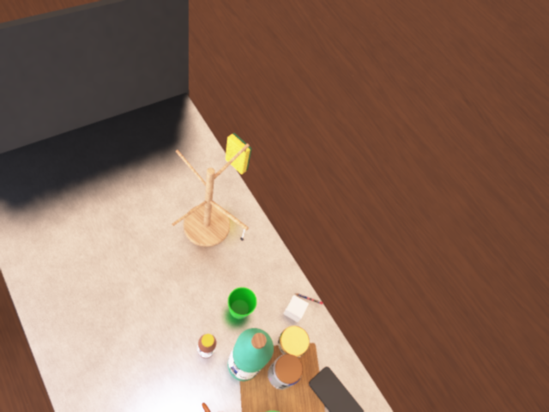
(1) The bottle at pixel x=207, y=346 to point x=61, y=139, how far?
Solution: 85 centimeters
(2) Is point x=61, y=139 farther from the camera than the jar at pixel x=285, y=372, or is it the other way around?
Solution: point x=61, y=139
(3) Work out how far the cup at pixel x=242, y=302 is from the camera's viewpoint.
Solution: 127 centimeters
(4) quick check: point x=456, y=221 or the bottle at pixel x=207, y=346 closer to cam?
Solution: the bottle at pixel x=207, y=346
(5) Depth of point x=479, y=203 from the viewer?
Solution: 254 centimeters
